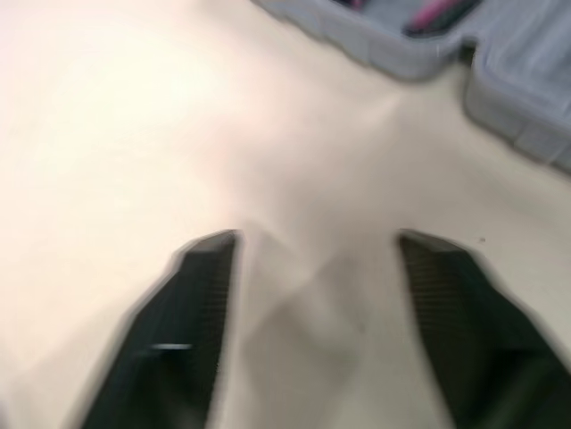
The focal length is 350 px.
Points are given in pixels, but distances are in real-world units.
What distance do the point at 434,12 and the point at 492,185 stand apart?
76 millimetres

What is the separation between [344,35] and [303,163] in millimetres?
58

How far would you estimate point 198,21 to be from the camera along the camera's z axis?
17.7cm

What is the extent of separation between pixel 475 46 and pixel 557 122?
0.04 metres

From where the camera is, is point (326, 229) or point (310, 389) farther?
point (326, 229)

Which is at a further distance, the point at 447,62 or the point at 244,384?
the point at 447,62

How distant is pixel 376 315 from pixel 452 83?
96mm

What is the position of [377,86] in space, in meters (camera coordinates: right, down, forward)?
(0.037, -0.051, 0.141)

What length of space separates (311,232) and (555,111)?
0.09 metres

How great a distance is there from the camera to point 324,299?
4.26 inches

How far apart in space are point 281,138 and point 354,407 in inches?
3.74

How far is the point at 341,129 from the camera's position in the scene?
0.14m

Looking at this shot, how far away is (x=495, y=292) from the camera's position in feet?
0.22

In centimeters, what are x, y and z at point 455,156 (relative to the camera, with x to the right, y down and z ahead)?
(6.0, -2.0, 12.3)

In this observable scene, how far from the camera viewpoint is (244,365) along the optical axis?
0.335 feet

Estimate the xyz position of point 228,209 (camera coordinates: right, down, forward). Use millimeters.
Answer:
(-21, -1, 127)

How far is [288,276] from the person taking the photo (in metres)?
0.11

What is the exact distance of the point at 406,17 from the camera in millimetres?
146

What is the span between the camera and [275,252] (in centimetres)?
11.8

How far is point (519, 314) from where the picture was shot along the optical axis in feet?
0.21

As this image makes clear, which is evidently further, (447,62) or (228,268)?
(447,62)
